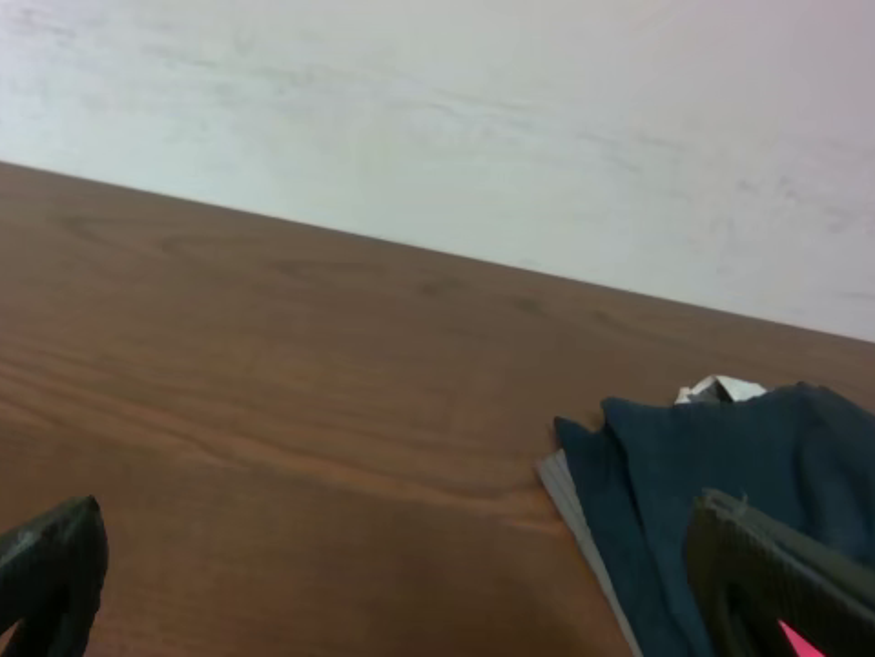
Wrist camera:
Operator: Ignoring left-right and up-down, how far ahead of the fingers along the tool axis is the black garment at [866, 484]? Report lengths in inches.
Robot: 7.1 in in the pointing direction.
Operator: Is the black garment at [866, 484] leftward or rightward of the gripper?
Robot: Should be right.
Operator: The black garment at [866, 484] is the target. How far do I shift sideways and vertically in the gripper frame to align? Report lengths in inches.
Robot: The gripper should go 10.0 in to the right and 5.3 in down.
